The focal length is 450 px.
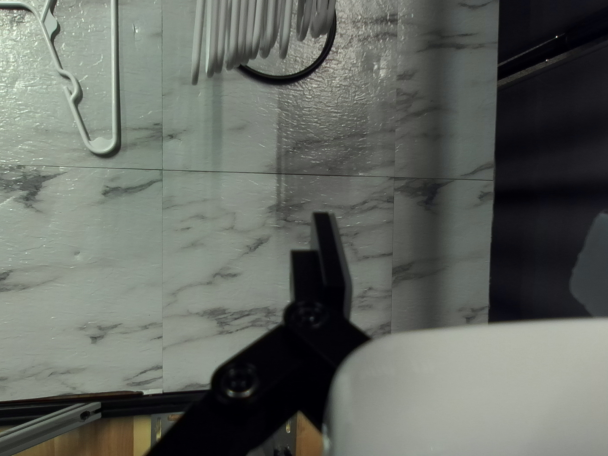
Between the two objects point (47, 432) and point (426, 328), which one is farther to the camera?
point (426, 328)

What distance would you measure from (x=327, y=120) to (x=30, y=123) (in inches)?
14.22

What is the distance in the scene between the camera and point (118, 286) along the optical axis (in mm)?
530

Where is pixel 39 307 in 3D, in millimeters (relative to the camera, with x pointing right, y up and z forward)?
(-312, -93, 505)

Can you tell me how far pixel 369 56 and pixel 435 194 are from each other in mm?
209

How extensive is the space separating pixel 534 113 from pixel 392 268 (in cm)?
35.7

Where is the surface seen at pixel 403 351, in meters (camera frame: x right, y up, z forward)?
(0.016, -0.020, 0.075)

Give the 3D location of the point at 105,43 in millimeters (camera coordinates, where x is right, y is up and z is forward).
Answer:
(-236, 219, 517)

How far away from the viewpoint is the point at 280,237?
586mm

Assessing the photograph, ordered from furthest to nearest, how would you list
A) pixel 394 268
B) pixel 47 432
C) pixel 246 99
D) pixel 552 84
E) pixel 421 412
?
pixel 552 84, pixel 394 268, pixel 246 99, pixel 47 432, pixel 421 412

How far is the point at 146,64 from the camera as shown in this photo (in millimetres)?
531

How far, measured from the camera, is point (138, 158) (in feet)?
1.75

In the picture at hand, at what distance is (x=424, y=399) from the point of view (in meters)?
0.07

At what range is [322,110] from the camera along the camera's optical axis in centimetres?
59.6

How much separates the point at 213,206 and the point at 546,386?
20.31 inches

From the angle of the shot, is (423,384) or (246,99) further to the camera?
(246,99)

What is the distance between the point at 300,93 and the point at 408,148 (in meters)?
0.17

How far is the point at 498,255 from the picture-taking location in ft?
2.74

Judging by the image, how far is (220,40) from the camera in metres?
0.55

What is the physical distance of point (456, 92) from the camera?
65.2 cm

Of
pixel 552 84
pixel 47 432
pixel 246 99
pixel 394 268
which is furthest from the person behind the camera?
pixel 552 84

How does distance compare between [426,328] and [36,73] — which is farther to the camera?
[426,328]

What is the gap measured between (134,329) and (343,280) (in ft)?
1.61
